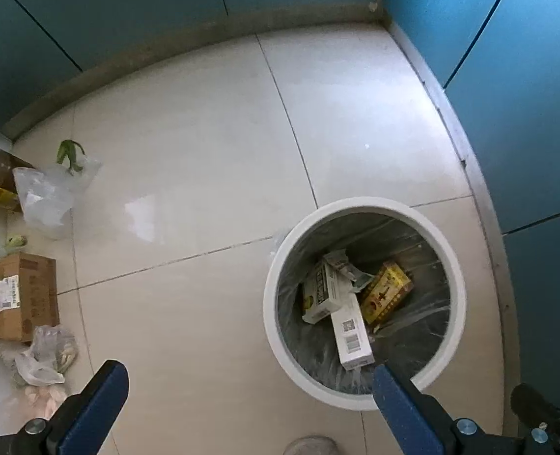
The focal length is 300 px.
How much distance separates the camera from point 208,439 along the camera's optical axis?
50.7cm

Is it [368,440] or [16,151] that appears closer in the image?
[368,440]

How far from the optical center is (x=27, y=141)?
70.2 cm

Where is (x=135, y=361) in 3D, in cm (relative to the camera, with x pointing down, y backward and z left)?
(28.7, -54.9, 31.3)

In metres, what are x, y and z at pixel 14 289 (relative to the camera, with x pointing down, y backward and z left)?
(0.112, -0.451, 0.578)

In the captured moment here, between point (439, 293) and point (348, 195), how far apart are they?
0.312 meters

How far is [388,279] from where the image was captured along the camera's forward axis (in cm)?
43.7

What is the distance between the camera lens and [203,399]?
1.737ft

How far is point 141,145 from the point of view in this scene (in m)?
0.666

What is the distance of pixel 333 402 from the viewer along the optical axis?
289 mm

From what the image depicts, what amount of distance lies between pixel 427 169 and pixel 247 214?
0.425 meters

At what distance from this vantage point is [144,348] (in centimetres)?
55.6

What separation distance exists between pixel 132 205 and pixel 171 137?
18.6cm

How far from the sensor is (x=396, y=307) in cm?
44.8

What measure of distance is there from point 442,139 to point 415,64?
21.7cm

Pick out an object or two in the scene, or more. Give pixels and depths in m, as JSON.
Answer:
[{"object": "crumpled plastic bag", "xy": [47, 197], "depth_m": 0.487}, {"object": "brown cardboard box", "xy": [23, 298], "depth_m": 0.458}]

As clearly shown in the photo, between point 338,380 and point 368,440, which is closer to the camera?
point 338,380

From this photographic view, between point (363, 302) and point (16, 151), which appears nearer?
point (363, 302)
